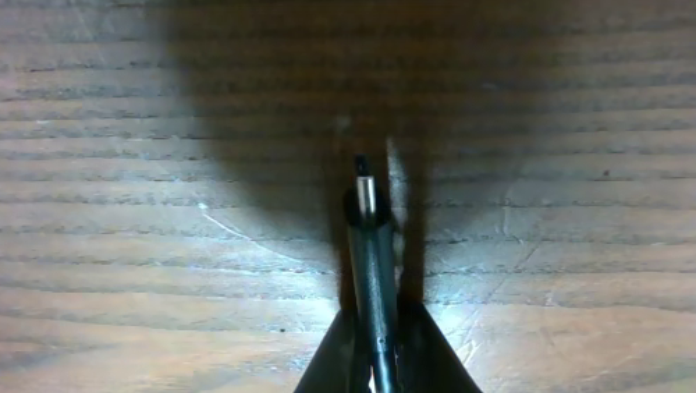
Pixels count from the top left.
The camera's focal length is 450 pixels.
**Question:** Report the depth value at the charger plug at (369, 229). Give it in centimetres.
**Answer:** 7.3 cm

**Question:** The spot at pixel (135, 364): how much farther than the spot at pixel (533, 176) (centimetres)?
**Answer:** 4.3 cm

**Question:** What distance separates the spot at pixel (313, 131) from the camera (centimetres)?
**Answer:** 6.5 cm

**Question:** I want to know how far the spot at pixel (610, 243) is from the camera. Give it in centimetres.
**Answer:** 7.7 cm

